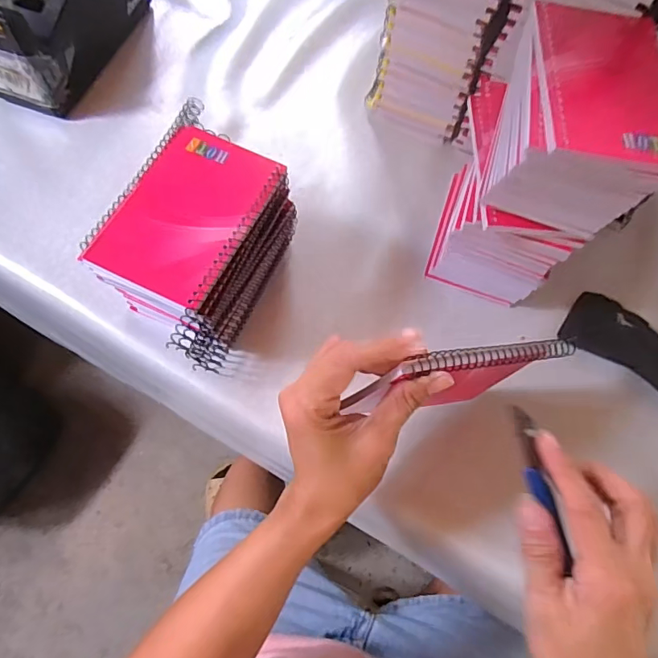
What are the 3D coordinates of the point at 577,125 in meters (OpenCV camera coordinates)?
(0.140, -0.115, 0.278)

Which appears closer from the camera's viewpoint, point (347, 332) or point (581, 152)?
point (581, 152)

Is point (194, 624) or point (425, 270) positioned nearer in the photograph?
point (194, 624)

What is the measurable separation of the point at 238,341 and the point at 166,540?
842 mm

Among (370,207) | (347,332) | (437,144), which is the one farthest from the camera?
(437,144)

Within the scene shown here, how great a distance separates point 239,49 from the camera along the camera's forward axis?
53.4 cm

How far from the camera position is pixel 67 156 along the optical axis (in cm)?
44.4

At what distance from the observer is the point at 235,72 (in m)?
0.514

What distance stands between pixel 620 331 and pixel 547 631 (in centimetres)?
27.3

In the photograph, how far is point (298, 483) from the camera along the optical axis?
0.270 metres

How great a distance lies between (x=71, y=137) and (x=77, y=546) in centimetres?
88.0

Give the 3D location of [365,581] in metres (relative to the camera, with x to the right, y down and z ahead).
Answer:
(0.078, 0.560, 1.009)

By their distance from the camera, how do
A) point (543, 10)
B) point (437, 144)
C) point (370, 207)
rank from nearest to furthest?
point (543, 10) < point (370, 207) < point (437, 144)

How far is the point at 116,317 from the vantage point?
382 millimetres

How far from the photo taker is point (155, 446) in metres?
1.074

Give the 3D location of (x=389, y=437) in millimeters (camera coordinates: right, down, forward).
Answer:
(33, 61, 262)

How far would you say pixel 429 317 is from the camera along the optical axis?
1.387 ft

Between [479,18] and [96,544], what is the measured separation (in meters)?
1.116

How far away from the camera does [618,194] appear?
0.973 ft

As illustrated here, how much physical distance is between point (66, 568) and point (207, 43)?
1.015 metres

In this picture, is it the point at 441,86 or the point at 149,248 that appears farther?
the point at 441,86

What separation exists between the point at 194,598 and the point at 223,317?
0.188 meters

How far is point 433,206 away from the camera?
0.466 m
